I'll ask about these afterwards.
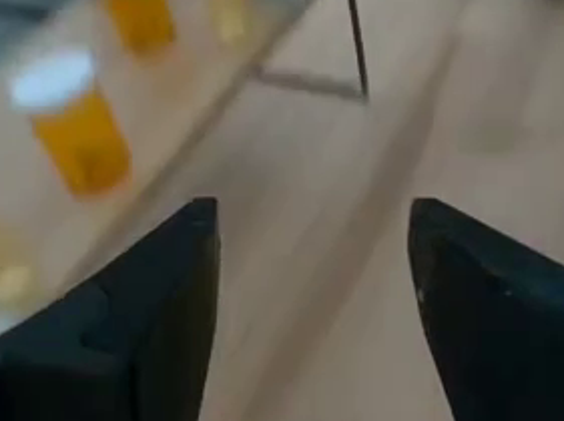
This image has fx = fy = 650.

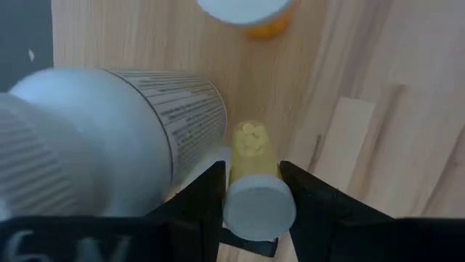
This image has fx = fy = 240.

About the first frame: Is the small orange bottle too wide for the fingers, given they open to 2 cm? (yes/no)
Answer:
Yes.
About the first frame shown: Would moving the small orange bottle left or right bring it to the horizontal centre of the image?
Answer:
Right.
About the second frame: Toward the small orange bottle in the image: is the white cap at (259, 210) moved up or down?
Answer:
Up.
